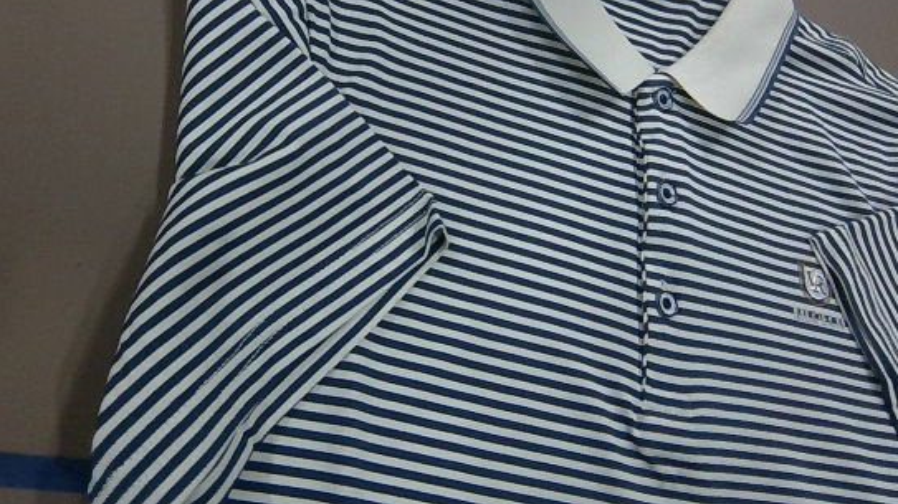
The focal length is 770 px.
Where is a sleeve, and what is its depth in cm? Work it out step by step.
Pixel: (296, 230)
Endpoints: (162, 219), (422, 271)
Size in pixels = √((422 − 162)² + (271 − 219)²) = 265 px
True size ≈ 10.1 cm
Distance from the camera = focal length × true size / size in pixels = 770 × 10.1 / 265 = 29.3 cm
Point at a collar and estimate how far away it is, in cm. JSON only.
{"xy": [726, 73], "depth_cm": 39.3}
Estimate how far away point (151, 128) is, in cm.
29.0
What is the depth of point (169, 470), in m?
0.244
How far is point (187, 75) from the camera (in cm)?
29.6
